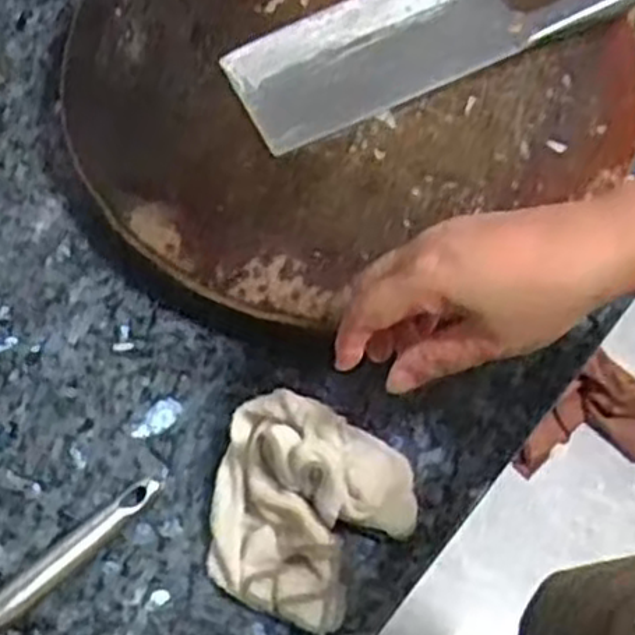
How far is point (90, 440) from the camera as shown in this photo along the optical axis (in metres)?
0.570

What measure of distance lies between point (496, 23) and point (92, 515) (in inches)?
16.30

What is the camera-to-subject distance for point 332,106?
25.44 inches

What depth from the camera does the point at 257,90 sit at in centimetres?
63.4

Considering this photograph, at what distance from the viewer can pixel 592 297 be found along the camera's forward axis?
417 mm

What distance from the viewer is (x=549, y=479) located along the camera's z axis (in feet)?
4.737

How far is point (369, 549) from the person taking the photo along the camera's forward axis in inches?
21.66

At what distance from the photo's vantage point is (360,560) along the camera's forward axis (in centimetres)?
54.9

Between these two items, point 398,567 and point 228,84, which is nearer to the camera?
point 398,567

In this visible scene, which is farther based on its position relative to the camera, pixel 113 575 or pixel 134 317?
pixel 134 317

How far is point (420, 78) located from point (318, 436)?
27.0 centimetres

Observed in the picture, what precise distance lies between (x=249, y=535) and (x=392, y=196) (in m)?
0.229

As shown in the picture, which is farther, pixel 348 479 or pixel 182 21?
pixel 182 21

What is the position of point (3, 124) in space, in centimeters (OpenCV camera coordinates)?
(-22.4, -13.8, 66.3)

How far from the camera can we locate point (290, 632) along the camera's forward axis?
1.725ft

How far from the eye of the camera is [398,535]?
545mm

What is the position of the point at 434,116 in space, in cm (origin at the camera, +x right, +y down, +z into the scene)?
(7.5, -13.0, 62.5)

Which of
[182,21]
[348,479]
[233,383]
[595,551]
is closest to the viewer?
[348,479]

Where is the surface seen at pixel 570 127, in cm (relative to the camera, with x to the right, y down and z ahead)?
(16.0, -12.1, 62.3)

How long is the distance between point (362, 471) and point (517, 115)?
24.7cm

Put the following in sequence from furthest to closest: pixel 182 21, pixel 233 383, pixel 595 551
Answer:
pixel 595 551
pixel 182 21
pixel 233 383

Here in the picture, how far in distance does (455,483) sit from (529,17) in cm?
31.8

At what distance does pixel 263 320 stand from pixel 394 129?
15.6 cm
